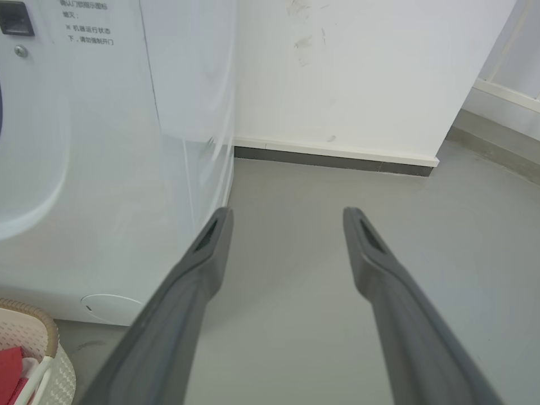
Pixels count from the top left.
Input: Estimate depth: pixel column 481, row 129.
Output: The camera is 1190 mm from pixel column 481, row 129.
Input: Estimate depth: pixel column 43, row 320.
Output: The camera is 356 mm from pixel column 43, row 320.
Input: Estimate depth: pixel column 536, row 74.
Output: The camera is 1061 mm from pixel column 536, row 74.
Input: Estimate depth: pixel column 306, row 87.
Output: The camera is 798 mm from pixel column 306, row 87.
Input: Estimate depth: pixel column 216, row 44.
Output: The camera is 424 mm from pixel column 216, row 44.
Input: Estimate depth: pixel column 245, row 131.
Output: The camera is 902 mm from pixel column 245, row 131.
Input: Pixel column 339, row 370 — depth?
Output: It's 475 mm away.
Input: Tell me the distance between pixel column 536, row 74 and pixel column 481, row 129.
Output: They're about 291 mm apart.
